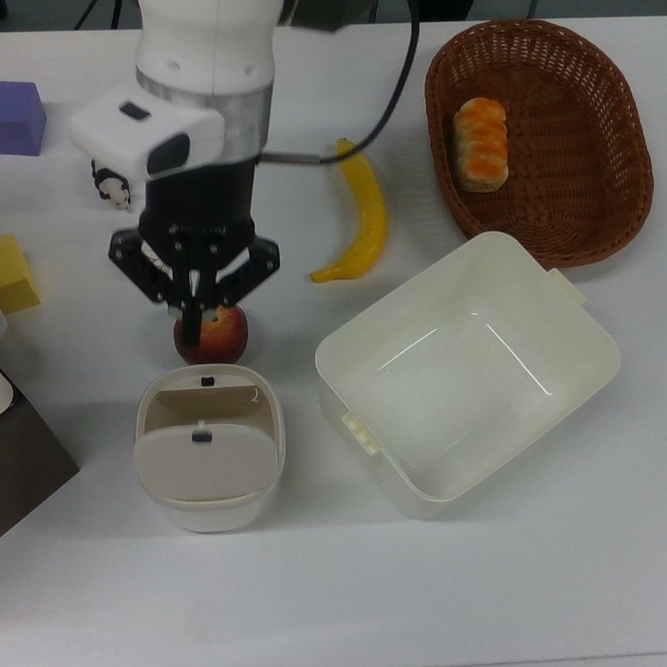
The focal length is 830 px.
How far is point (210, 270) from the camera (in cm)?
60.3
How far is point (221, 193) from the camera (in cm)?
54.5
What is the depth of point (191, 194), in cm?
54.0
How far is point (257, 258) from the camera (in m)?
0.614
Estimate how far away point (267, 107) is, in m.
0.523
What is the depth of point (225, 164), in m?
0.554
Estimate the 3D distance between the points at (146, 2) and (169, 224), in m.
0.144
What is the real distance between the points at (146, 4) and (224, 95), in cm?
6.6
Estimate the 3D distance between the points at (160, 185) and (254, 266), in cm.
10.1
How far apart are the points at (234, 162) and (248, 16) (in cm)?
10.8
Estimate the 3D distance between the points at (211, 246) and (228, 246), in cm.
1.4
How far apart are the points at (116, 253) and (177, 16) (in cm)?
19.1
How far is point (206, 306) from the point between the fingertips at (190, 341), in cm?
5.0
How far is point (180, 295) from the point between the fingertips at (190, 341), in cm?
5.8
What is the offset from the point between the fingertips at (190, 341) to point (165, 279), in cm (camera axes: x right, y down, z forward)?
-1.5, -4.8, -3.1
